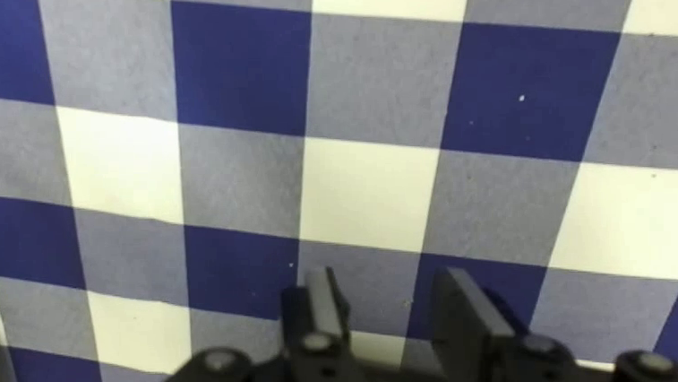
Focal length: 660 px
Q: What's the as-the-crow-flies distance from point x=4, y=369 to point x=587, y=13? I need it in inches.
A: 10.9 inches
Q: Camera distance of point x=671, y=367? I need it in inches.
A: 5.0 inches
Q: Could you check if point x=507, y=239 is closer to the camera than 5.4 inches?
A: no
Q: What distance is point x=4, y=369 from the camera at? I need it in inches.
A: 11.3 inches
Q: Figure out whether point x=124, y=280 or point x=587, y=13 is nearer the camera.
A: point x=587, y=13
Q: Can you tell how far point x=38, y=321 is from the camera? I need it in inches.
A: 10.7 inches
